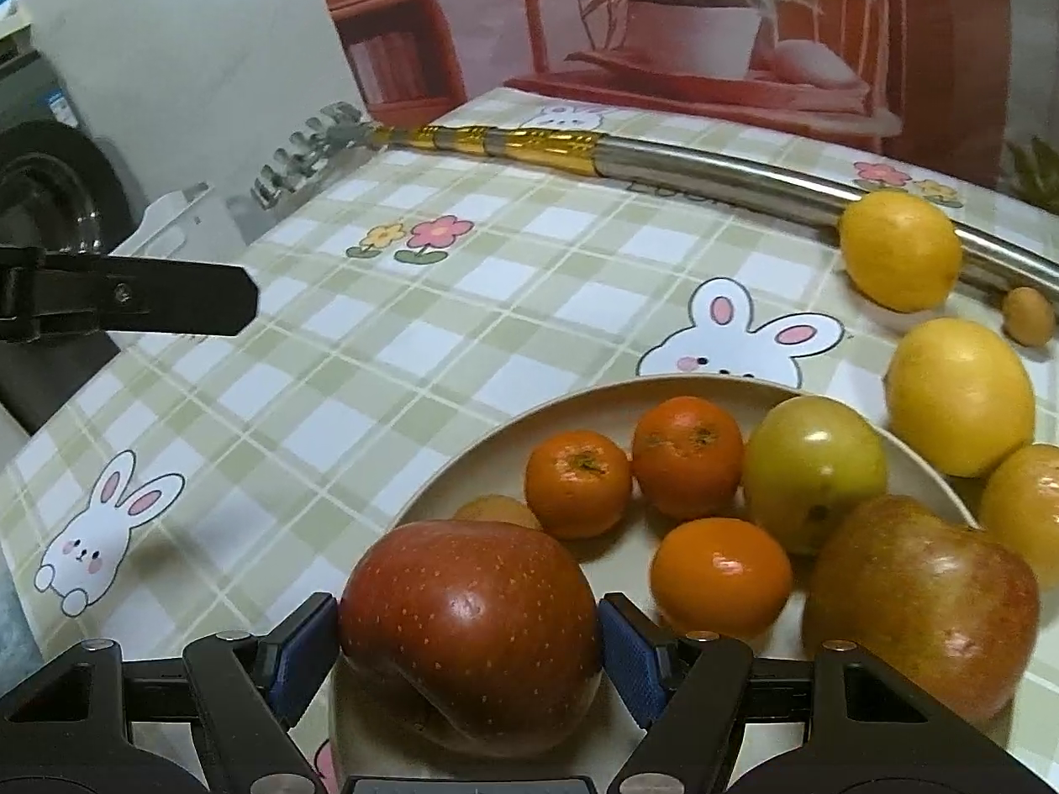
- To put the washing machine at x=0, y=161 at the image centre by turning the camera, should the camera turn left or right?
- left
- Which thirds line would the washing machine at x=0, y=161 have to cross the centre of the frame to reach: left or right?
- right
